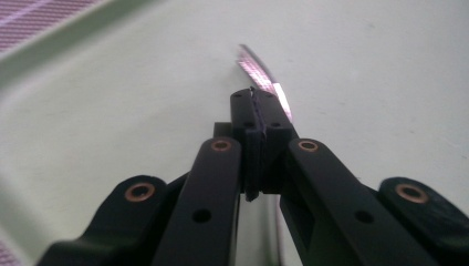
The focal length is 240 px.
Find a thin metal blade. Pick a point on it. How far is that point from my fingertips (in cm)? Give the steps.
Where the fingertips would meet: pixel (245, 122), depth ≈ 10.8 cm
Thin metal blade: pixel (249, 62), depth ≈ 12.9 cm
Ahead = object depth - fingertip depth = 12.9 - 10.8 = 2.1 cm
Right of the fingertips ≈ 0.3 cm
Down from the fingertips ≈ -3.3 cm
Total distance = √(ahead² + right² + down²) = √(2.1² + 0.3² + (-3.3)²) = 3.9 cm
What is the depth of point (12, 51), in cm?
9.5
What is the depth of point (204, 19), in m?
0.126
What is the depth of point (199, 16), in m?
0.126
